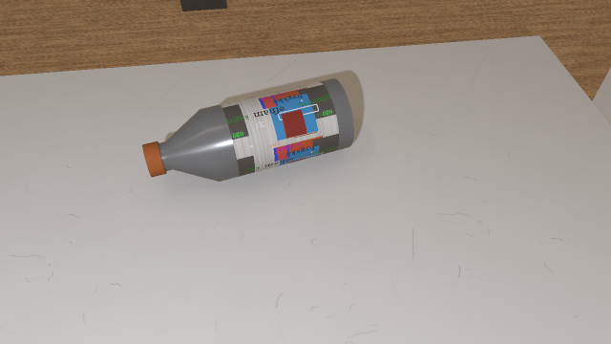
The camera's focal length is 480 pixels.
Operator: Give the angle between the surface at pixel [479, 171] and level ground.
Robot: roughly 0 degrees
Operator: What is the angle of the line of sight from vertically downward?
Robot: roughly 42 degrees
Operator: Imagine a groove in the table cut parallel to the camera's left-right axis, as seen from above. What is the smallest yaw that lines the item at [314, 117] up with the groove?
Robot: roughly 19 degrees
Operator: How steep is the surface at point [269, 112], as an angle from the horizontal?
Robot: roughly 19 degrees
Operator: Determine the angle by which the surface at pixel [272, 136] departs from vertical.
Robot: roughly 35 degrees
